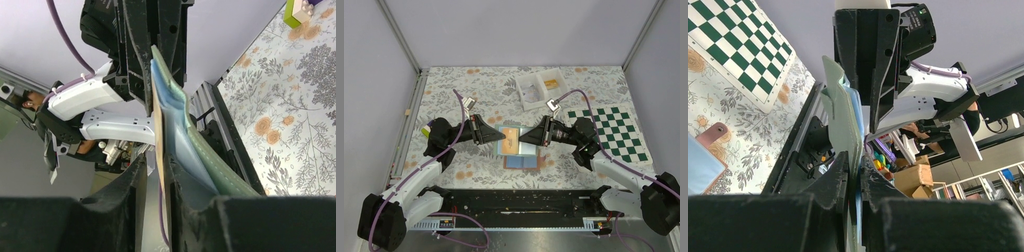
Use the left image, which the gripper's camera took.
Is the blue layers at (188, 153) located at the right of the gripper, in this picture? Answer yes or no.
Yes
